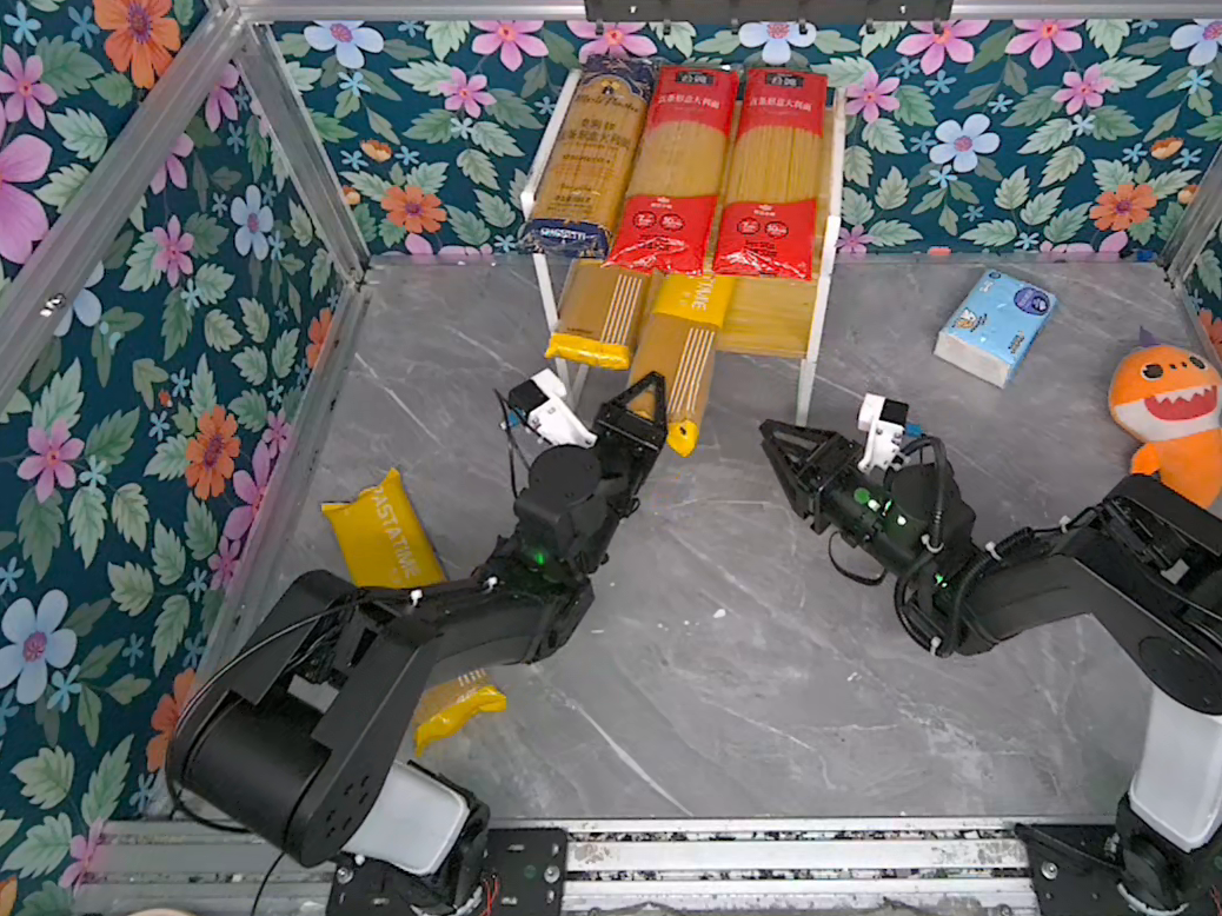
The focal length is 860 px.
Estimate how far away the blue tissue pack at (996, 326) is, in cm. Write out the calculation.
Opposite edges: (960, 303), (1032, 348)
True size ~ 10.3 cm
Size in the image = sqrt((1032 - 960)**2 + (348 - 303)**2) = 85 px
Distance = focal length * true size / size in the image = 860 * 10.3 / 85 = 104.2 cm
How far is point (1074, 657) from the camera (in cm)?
88.1
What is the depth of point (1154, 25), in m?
0.99
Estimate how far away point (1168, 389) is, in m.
0.98
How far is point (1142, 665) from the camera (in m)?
0.53
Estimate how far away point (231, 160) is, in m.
1.00
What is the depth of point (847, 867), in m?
0.77
